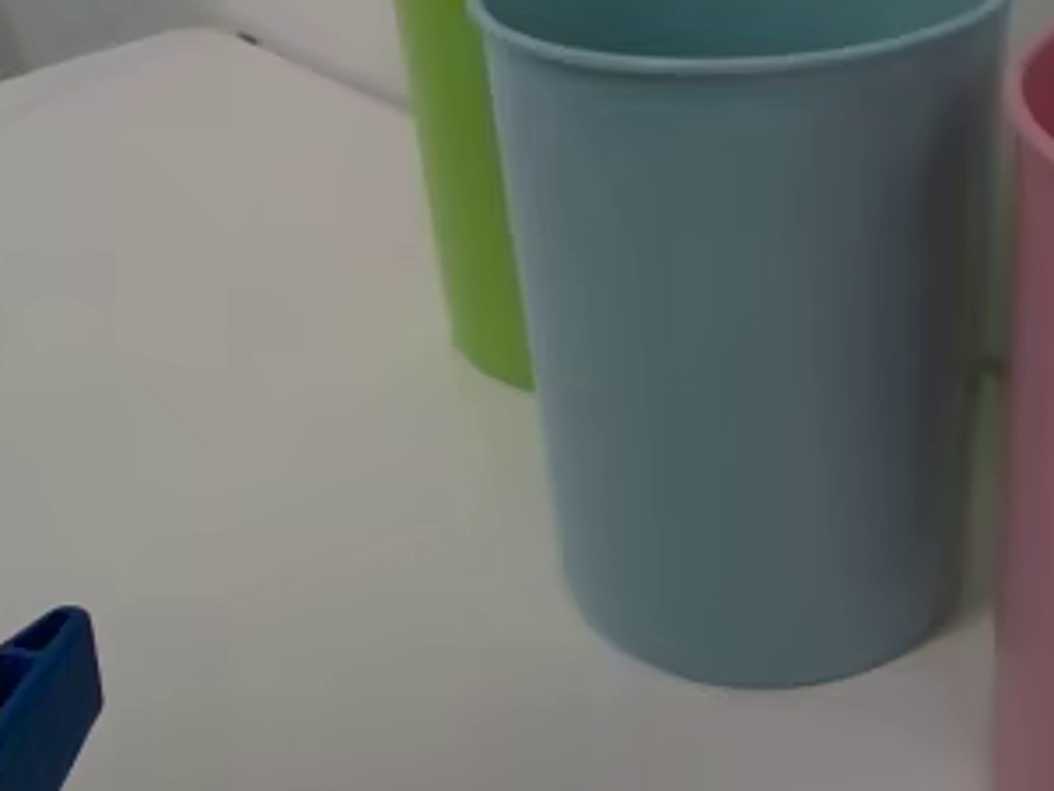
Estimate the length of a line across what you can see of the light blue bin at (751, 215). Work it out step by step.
Physical size: about 14.1 cm
Opposite edges: (527, 292), (982, 292)
Apparent size = 982 - 527 = 455 px
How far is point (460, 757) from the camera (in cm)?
44.3
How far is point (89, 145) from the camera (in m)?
0.93
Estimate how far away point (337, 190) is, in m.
0.84
